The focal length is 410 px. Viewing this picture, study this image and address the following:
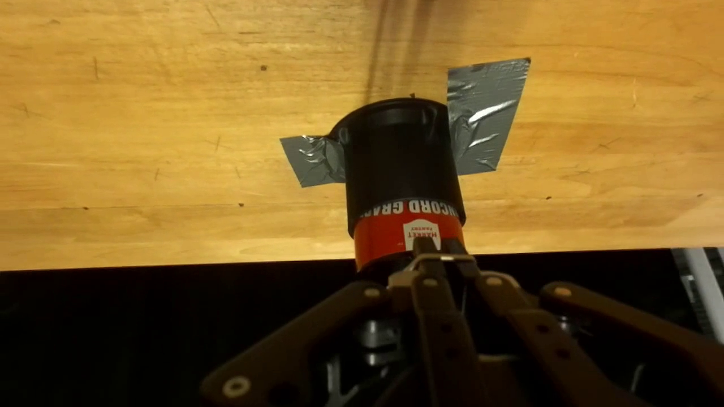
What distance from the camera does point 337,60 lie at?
238 millimetres

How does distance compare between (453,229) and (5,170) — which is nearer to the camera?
(453,229)

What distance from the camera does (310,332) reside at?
0.332 feet

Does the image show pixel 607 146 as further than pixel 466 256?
Yes

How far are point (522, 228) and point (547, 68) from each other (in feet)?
0.77

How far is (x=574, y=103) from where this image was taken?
0.28m

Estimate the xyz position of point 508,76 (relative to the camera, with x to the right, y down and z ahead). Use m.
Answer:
(0.089, -0.080, 0.255)

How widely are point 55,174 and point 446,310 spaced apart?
342mm

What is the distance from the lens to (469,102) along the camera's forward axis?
10.79 inches

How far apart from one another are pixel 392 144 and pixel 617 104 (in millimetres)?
162

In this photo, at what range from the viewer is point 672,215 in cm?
45.1

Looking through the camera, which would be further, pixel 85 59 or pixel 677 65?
pixel 677 65

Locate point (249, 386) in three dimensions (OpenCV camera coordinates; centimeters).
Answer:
(-2.3, 3.7, 8.4)

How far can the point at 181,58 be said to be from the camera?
0.758 ft

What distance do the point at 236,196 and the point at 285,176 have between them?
56 millimetres

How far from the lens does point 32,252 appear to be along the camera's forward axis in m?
0.45

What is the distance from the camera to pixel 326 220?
0.42m

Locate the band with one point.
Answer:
(443, 258)
